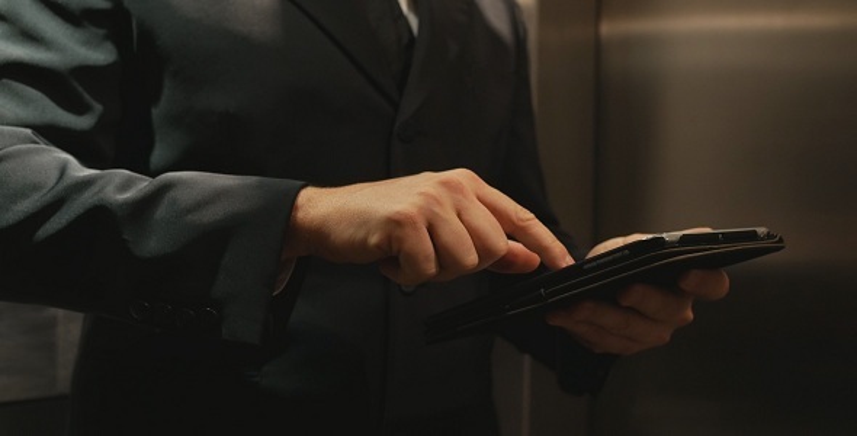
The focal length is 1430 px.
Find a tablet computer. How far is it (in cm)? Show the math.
Pixel: (606, 276)
Opposite edges: (426, 326), (780, 236)
Size in the image = sqrt((780 - 426)^2 + (326 - 236)^2) = 365 px
Physical size: about 23.0 cm
Depth = focal length * physical size / size in the image = 1430 * 23.0 / 365 = 90.1 cm
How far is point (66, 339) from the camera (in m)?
1.331
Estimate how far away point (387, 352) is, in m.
1.044
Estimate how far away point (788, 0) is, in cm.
120.6
